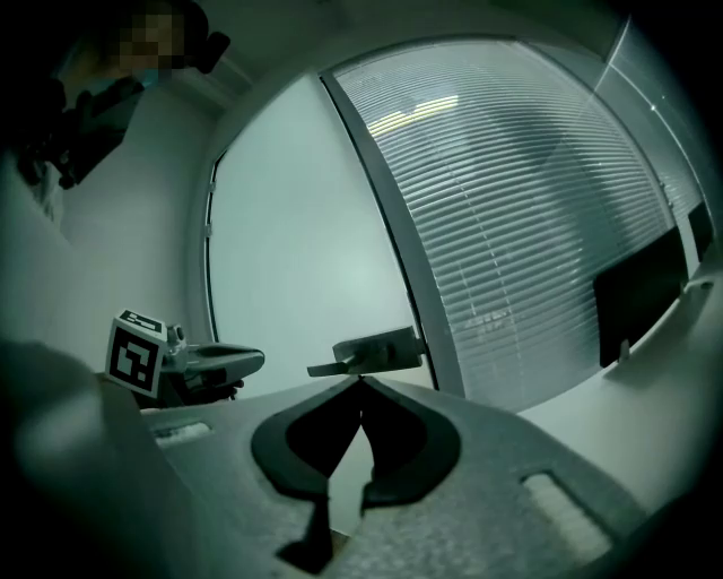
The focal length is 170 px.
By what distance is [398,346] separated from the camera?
28.3cm

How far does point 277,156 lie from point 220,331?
805 millimetres

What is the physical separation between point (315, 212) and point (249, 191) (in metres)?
0.42

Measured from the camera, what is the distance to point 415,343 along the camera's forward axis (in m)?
0.27

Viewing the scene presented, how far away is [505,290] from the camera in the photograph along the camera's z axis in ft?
1.02

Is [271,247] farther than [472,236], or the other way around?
[271,247]

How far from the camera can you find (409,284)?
0.38 m

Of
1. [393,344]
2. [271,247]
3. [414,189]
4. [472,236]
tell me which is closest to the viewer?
[393,344]

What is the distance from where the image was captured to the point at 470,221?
33.8cm

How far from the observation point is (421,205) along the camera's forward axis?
0.38 metres

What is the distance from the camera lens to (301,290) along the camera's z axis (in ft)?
1.57

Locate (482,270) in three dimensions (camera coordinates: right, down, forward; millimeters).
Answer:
(265, -43, 329)

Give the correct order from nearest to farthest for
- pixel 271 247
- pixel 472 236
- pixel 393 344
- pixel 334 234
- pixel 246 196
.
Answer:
pixel 393 344 < pixel 472 236 < pixel 334 234 < pixel 271 247 < pixel 246 196

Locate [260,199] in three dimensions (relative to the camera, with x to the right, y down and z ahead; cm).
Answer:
(-40.5, -35.8, 56.6)

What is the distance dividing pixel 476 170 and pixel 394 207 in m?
0.24

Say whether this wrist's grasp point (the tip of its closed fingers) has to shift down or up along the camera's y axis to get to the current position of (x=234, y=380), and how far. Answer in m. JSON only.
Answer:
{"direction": "down", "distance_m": 0.056}

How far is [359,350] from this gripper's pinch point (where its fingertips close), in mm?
216

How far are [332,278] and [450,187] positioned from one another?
380 mm

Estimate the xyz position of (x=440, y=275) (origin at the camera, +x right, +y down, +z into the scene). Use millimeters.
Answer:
(172, -33, 358)

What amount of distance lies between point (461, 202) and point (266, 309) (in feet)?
2.13

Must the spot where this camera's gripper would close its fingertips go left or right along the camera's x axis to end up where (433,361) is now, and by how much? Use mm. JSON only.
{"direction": "right", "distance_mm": 158}

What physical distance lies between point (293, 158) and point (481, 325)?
0.80 metres

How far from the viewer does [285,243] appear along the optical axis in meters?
0.51

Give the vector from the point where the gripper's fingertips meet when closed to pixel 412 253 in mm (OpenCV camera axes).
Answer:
(116, -132, 250)

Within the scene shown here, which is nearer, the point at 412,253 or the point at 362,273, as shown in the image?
the point at 412,253

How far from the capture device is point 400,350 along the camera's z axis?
28.1 centimetres

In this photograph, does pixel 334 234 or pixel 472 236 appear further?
pixel 334 234
